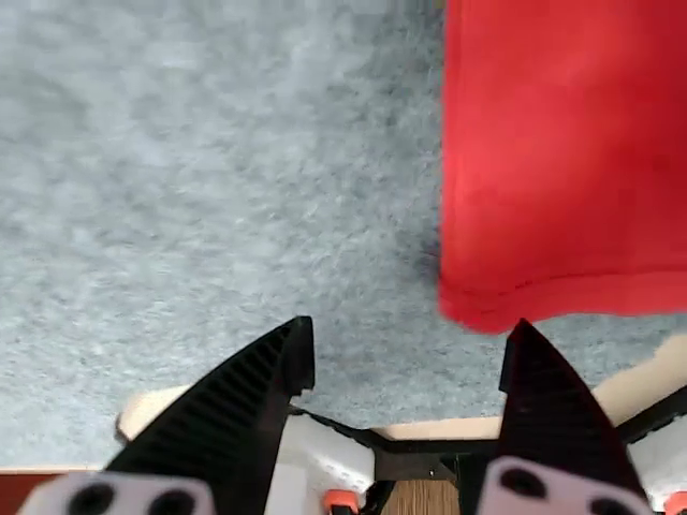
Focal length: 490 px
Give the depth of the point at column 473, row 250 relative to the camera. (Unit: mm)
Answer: 147 millimetres
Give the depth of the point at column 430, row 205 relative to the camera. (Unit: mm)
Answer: 134 millimetres
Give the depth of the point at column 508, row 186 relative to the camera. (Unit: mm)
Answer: 129 millimetres
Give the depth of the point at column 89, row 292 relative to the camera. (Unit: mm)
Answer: 176 millimetres
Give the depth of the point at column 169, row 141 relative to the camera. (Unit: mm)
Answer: 128 millimetres
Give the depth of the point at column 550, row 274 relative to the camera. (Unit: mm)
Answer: 151 millimetres
